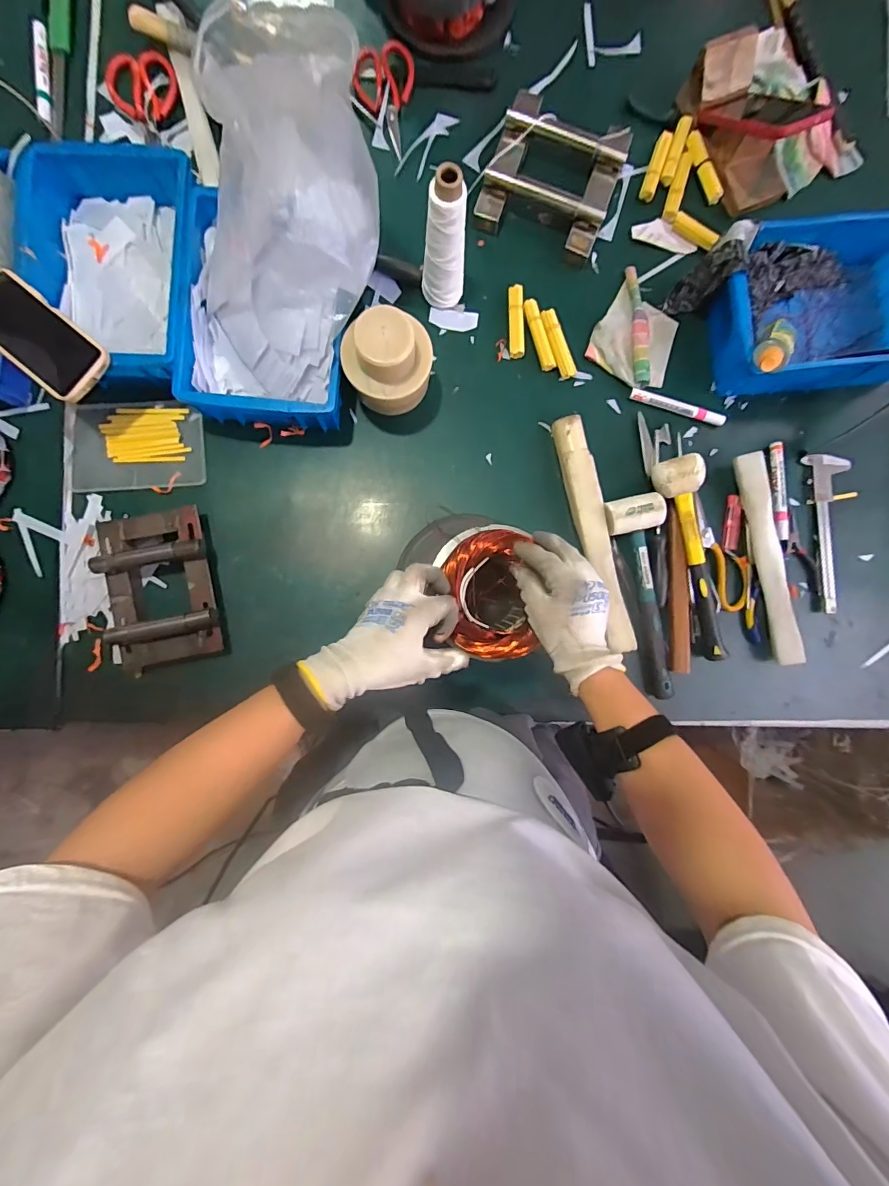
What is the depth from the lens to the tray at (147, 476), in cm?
60.9
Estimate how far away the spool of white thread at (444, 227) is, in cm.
55.6
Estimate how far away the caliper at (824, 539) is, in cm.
63.7
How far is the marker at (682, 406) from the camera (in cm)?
63.6
